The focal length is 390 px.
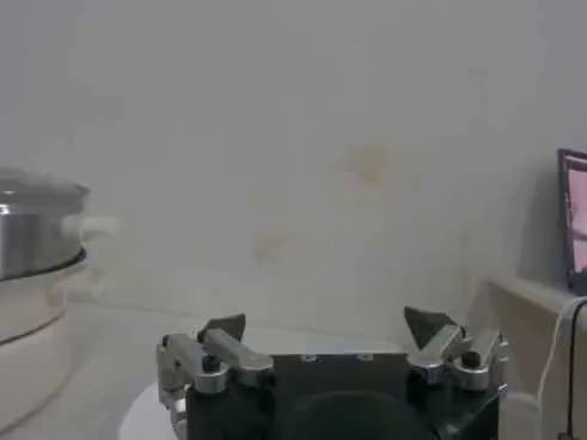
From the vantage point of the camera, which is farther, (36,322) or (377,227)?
(377,227)

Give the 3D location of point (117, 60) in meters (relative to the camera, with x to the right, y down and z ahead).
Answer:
(-0.301, -0.273, 0.678)

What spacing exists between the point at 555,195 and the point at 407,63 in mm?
384

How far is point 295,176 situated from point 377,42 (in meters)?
0.277

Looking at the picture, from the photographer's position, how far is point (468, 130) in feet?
2.329

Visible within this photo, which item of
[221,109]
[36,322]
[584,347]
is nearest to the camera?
[36,322]

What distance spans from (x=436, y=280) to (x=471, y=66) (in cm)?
40.0

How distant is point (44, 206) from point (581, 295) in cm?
75.2

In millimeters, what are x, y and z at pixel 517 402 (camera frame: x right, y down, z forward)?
(299, 244, 502)

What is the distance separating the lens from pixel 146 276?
706mm

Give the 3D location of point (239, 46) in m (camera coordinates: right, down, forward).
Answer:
(-0.092, -0.300, 0.679)

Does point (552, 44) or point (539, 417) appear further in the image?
point (552, 44)

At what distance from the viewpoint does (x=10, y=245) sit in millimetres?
331

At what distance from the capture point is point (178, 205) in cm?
69.9

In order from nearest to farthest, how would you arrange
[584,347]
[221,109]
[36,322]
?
[36,322]
[584,347]
[221,109]

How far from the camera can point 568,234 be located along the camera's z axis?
64.4cm

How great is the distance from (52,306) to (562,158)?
2.639 feet

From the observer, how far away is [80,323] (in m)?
0.615

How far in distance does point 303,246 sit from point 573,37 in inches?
25.10

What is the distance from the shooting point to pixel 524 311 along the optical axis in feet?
2.153

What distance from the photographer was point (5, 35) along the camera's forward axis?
0.670 metres

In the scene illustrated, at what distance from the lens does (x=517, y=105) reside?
0.711 m

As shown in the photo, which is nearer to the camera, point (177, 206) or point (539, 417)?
point (539, 417)
